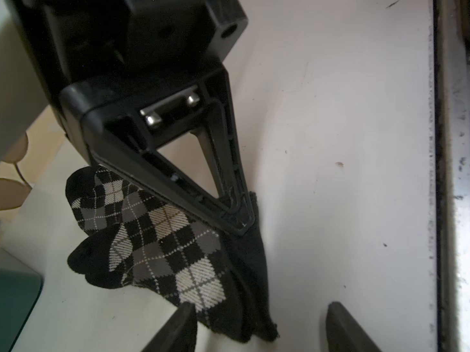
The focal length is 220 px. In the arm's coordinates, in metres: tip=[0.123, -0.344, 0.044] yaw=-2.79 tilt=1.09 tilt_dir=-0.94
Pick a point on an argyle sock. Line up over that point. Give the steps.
Argyle sock: at (148, 247)
Where the gripper would land: (288, 320)
Offset right in the image ≈ -0.122 m
Offset up in the image ≈ 0.056 m
Image right, in the arm's axes = (cos(yaw), sin(yaw)) = (cos(-2.79), sin(-2.79)) = (-0.939, -0.344)
Image up, in the arm's axes = (-sin(yaw), cos(yaw)) = (0.344, -0.939)
Move = offset right * image right + offset up * image up = -0.122 * (-0.939, -0.344) + 0.056 * (0.344, -0.939) = (0.134, -0.011) m
New position = tip + move = (0.123, -0.344) + (0.134, -0.011) = (0.257, -0.355) m
Distance to move = sqrt(0.134^2 + (-0.011)^2) = 0.134 m
Lined up before moving (within 0.02 m)? 0.134 >= 0.02, so no
